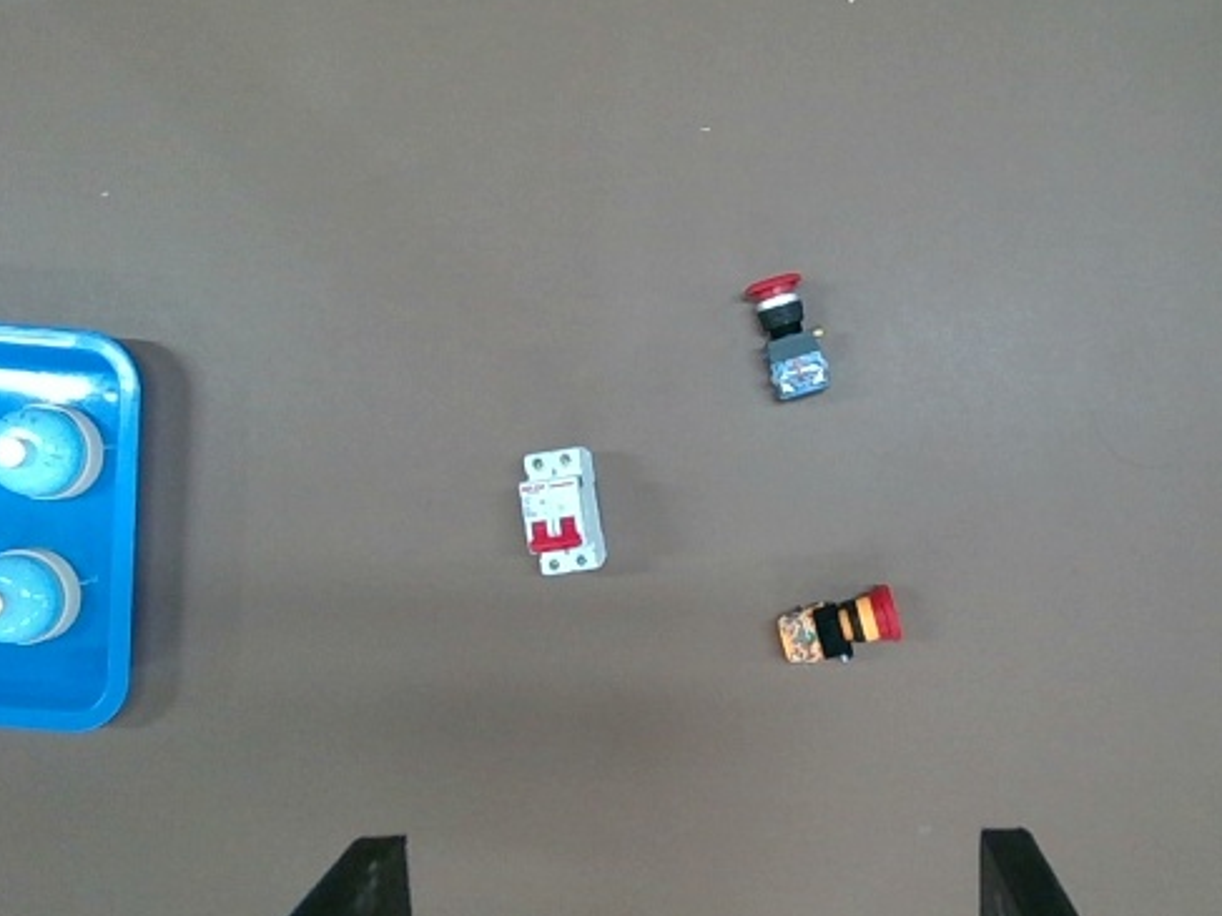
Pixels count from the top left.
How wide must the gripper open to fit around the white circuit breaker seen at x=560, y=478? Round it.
Around 4cm.
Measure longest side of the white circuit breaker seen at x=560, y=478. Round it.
Around 8cm.
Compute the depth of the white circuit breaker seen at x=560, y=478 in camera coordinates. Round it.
Around 61cm.
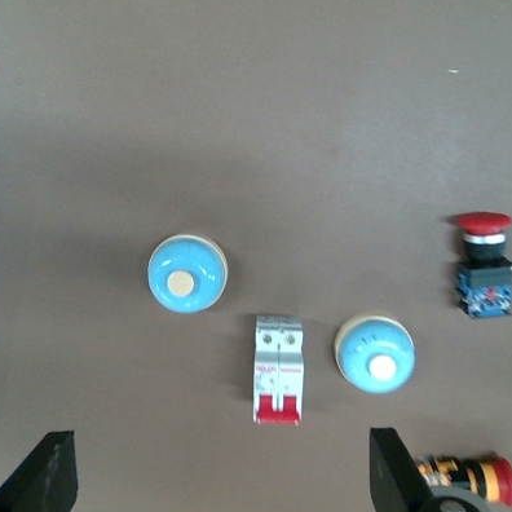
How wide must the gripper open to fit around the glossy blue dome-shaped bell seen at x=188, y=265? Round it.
Around 6cm.
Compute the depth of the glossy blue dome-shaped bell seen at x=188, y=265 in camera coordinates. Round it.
Around 38cm.
